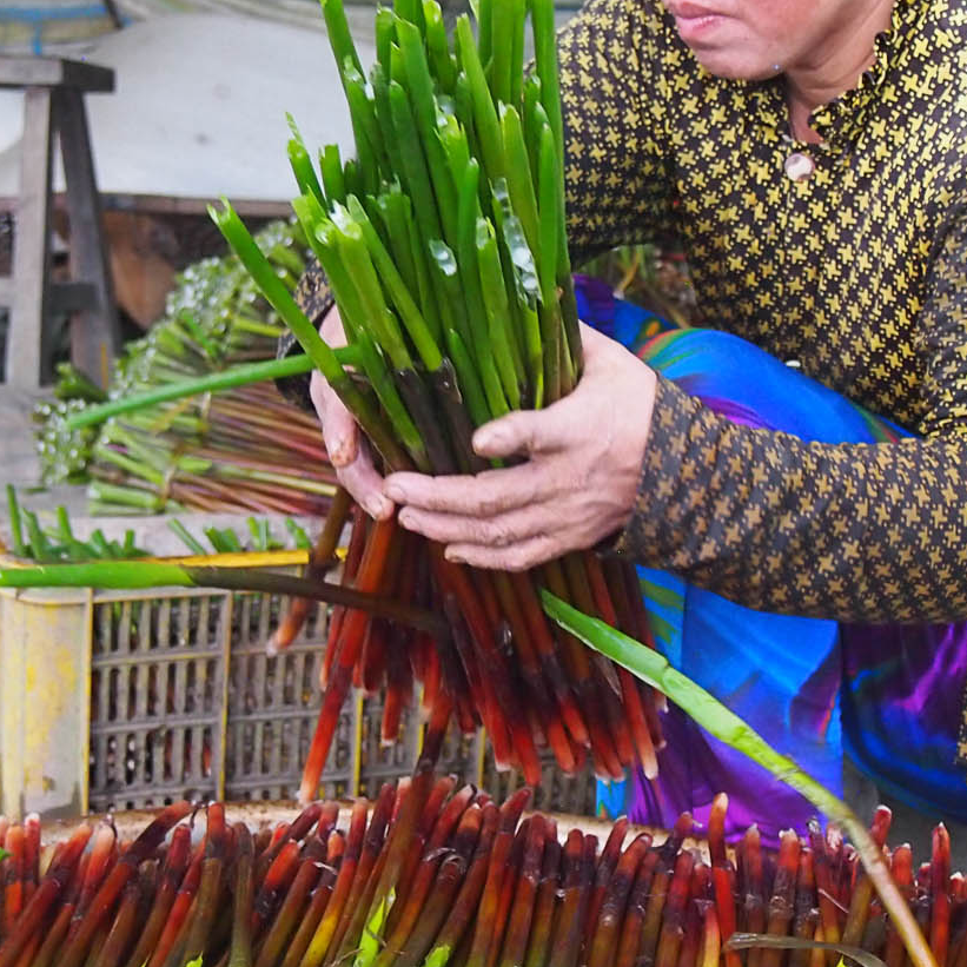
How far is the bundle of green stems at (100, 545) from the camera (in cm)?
225.4
